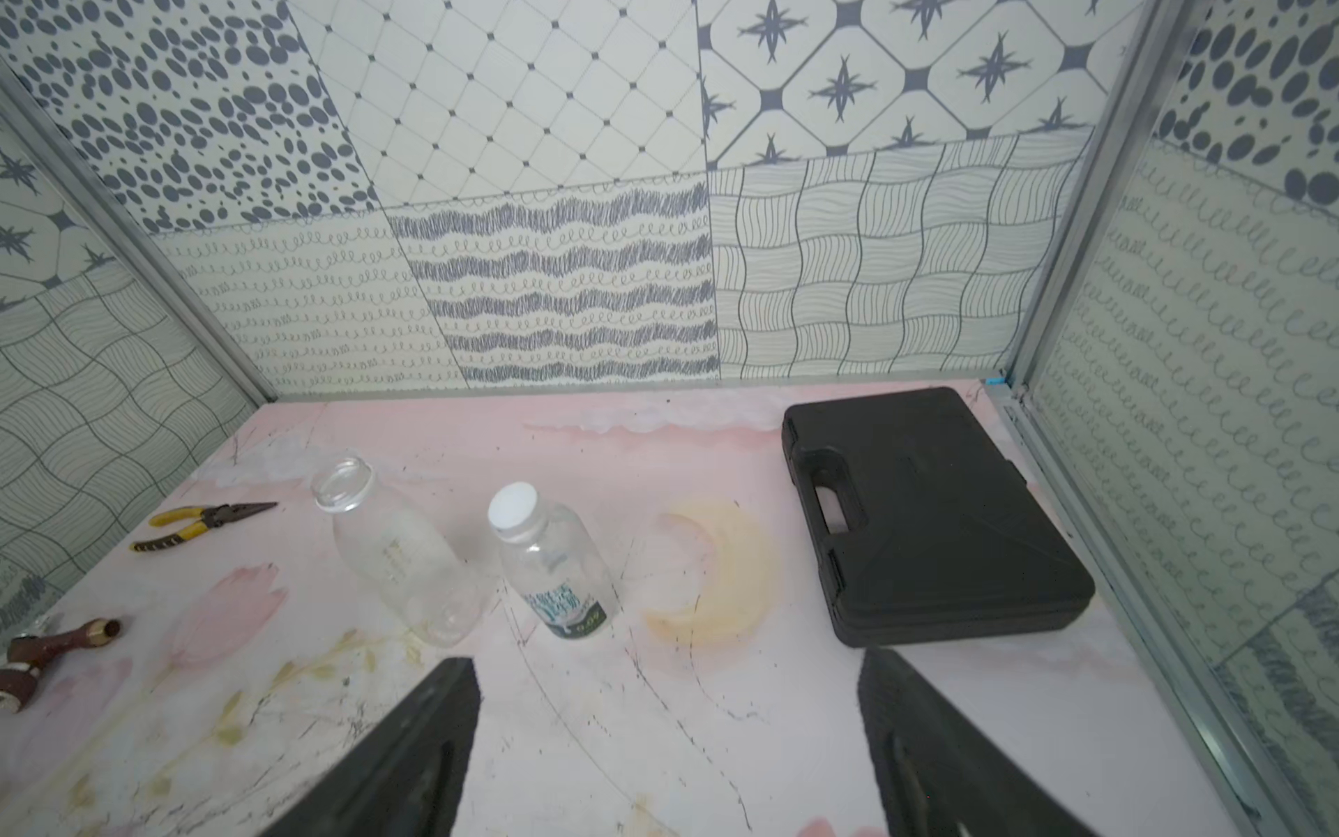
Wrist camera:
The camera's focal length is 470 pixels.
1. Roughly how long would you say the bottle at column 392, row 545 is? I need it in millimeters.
196
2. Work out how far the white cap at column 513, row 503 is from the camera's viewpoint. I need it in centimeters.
34.6
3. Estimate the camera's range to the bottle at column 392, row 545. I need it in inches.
14.4
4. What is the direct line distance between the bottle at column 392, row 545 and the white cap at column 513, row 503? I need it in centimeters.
10.8
